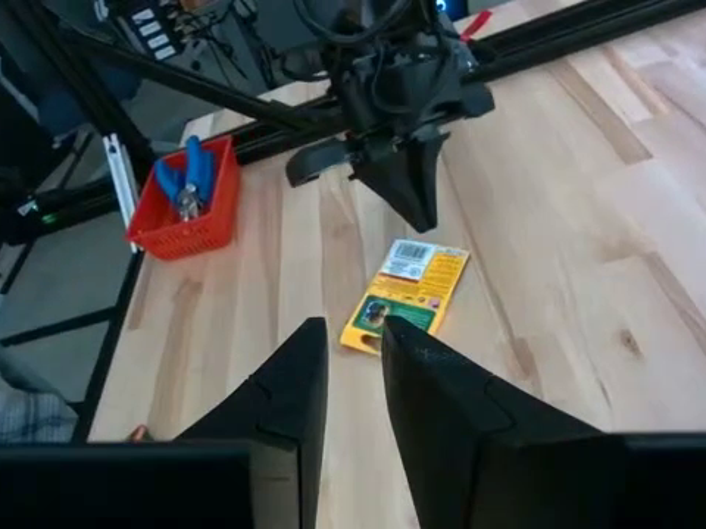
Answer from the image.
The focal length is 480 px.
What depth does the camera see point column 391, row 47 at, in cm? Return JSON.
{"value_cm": 35.3}
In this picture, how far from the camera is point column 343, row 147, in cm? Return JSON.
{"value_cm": 35.5}
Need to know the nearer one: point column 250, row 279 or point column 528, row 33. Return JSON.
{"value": "point column 250, row 279"}
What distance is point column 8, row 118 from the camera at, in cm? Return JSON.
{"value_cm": 218.0}
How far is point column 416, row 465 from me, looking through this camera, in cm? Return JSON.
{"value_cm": 8.9}
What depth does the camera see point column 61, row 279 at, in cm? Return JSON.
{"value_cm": 209.8}
